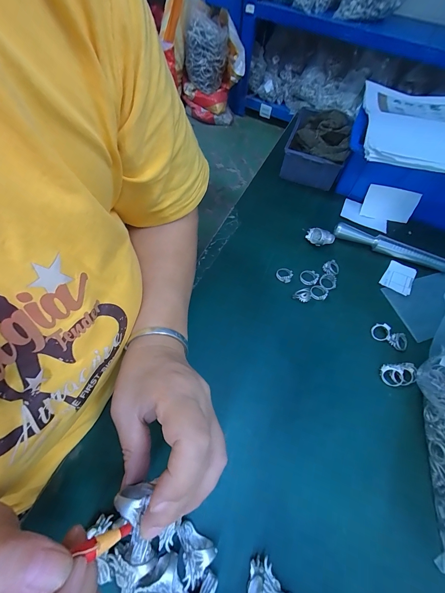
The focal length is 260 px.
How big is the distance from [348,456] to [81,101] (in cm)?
34.5

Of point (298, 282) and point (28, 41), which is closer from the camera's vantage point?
point (28, 41)

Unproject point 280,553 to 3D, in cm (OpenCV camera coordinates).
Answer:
(4.9, 21.7, 22.1)

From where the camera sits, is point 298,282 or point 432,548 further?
point 298,282

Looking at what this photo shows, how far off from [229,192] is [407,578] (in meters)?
1.60

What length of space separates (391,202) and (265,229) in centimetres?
19.8

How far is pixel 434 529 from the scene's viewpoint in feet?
0.77

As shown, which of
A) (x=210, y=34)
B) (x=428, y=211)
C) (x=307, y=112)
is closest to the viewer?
(x=428, y=211)

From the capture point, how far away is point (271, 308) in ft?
1.10

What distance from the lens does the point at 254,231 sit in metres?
0.40

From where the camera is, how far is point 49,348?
0.17m

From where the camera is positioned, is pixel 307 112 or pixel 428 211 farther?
pixel 307 112

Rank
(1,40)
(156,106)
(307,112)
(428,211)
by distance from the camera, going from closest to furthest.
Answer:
(1,40)
(156,106)
(428,211)
(307,112)

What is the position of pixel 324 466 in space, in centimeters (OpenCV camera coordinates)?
(9.8, 16.4, 25.2)

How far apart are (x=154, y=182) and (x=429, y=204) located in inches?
16.39

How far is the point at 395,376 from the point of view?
0.29m

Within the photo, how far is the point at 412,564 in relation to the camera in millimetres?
223

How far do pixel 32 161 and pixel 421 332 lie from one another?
411 mm

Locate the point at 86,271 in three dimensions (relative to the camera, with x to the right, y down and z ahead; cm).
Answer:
(-8.6, -1.6, 16.5)

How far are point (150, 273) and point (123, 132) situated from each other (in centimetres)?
11.5

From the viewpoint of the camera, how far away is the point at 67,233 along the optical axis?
0.14 meters

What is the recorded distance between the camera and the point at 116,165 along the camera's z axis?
168 millimetres

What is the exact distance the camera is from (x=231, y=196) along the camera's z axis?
1552mm
